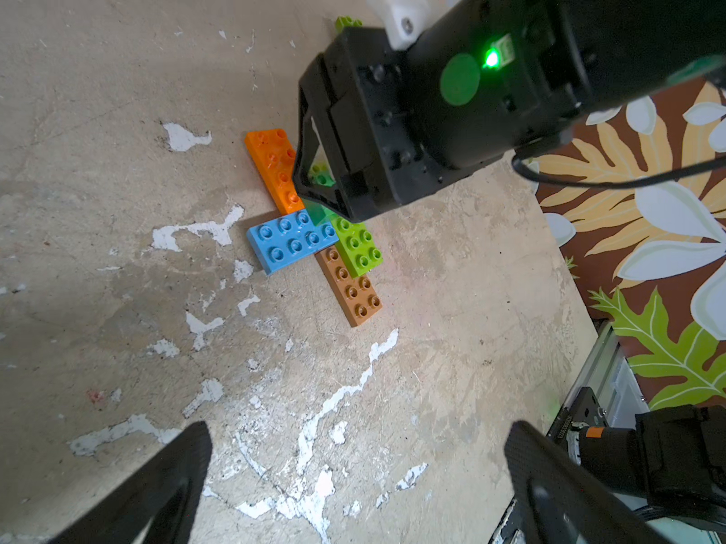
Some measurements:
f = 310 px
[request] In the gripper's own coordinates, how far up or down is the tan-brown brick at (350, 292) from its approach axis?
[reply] Down 3.8 cm.
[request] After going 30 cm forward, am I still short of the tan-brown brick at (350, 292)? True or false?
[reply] False.
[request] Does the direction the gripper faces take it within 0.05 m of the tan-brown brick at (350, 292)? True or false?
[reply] True.
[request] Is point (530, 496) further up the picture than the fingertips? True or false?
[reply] False.
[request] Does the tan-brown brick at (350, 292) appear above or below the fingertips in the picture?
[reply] Above.
